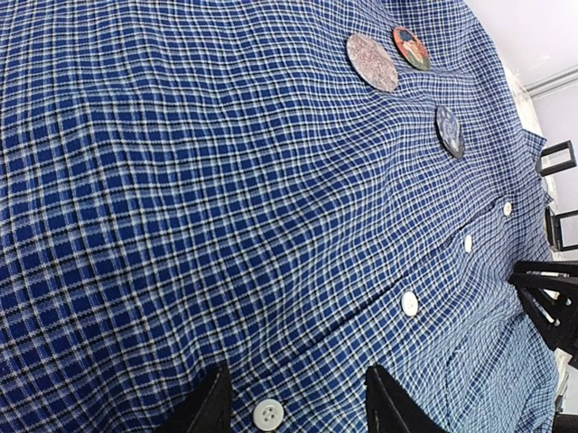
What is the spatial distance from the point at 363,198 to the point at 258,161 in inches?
2.01

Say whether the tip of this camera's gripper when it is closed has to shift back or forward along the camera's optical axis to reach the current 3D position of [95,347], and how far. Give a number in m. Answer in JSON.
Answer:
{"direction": "back", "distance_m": 0.027}

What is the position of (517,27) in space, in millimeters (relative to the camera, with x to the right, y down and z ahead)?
(450, -394, 412)

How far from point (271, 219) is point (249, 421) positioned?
76 millimetres

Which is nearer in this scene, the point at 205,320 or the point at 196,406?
the point at 196,406

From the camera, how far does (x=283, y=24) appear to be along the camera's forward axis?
13.1cm

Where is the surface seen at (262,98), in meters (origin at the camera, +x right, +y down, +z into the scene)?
(-0.014, -0.052, 0.120)

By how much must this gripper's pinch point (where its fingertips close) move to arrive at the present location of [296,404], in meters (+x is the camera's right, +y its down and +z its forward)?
(0.000, 0.017, 0.009)

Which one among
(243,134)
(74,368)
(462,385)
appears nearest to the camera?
(74,368)

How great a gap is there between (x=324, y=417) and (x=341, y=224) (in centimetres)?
8.0

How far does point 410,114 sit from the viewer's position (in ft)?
0.587

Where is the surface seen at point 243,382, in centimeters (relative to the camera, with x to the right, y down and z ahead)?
(-1.8, 5.7, 9.7)

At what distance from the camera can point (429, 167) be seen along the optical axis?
0.180 m

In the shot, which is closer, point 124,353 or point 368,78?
point 124,353

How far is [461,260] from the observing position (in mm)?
180

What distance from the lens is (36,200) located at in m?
0.062

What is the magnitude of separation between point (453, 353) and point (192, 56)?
0.708 ft

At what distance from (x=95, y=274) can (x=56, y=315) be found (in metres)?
0.016

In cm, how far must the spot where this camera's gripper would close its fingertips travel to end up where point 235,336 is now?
2.6

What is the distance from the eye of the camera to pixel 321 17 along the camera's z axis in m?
0.150

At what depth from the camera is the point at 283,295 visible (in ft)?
0.354

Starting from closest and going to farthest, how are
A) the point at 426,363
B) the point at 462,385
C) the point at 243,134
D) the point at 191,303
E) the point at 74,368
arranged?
1. the point at 74,368
2. the point at 191,303
3. the point at 243,134
4. the point at 426,363
5. the point at 462,385

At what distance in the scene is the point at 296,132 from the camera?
125 millimetres

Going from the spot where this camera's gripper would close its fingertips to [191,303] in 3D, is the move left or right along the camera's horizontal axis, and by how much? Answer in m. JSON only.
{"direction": "left", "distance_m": 0.033}

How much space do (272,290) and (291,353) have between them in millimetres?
26

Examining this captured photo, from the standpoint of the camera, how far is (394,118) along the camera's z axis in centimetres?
16.6

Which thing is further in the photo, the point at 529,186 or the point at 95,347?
the point at 529,186
